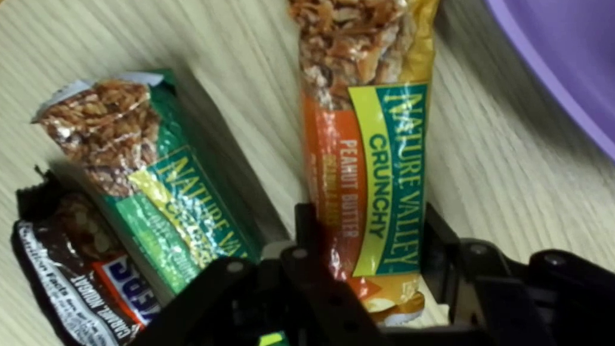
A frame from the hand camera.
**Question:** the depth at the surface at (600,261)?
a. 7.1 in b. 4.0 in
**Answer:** a

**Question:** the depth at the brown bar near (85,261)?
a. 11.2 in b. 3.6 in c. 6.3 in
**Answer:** c

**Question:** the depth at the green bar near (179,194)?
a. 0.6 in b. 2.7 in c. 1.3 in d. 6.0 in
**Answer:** d

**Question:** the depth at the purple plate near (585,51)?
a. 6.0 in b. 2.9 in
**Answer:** a

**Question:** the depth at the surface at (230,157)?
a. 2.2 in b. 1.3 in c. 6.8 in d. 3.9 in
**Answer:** c

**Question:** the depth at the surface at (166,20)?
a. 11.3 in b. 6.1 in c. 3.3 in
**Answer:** b

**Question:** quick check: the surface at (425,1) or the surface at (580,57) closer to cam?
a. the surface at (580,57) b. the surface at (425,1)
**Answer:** b

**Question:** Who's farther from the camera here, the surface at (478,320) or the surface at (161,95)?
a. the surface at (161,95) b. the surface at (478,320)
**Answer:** a

